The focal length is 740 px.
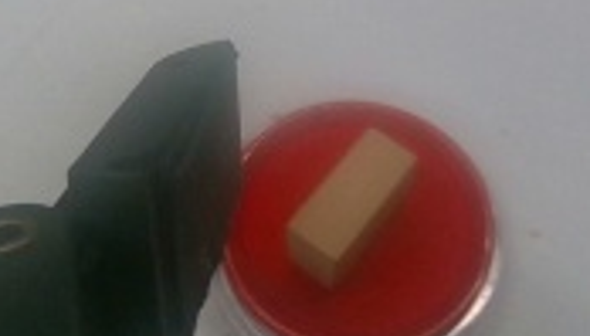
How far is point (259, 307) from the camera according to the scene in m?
0.190

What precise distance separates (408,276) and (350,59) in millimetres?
84

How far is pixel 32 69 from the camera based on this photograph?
0.241m

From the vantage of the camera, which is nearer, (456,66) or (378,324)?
(378,324)

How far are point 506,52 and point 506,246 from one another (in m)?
0.073

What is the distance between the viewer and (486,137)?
0.765ft

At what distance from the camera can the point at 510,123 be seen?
0.236 metres

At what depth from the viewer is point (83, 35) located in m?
0.248

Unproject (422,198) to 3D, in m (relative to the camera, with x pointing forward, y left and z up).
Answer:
(0.205, -0.036, -0.008)

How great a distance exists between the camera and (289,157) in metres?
0.211

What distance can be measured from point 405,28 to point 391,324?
0.110 meters

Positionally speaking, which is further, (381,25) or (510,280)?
(381,25)

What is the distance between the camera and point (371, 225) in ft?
0.599

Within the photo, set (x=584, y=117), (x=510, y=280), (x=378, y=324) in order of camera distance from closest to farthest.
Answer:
(x=378, y=324)
(x=510, y=280)
(x=584, y=117)

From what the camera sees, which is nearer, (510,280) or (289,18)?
(510,280)

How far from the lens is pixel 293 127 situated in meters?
0.216

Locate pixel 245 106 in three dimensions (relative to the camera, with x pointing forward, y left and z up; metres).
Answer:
(0.236, 0.015, 0.020)

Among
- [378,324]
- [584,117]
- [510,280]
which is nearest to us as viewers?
[378,324]

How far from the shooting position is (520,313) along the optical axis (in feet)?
0.677

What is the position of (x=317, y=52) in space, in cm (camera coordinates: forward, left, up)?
(24.8, -0.8, 3.9)

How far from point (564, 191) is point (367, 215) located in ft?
0.268

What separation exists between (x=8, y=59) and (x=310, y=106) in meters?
0.098

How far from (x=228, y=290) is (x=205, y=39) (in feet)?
0.300
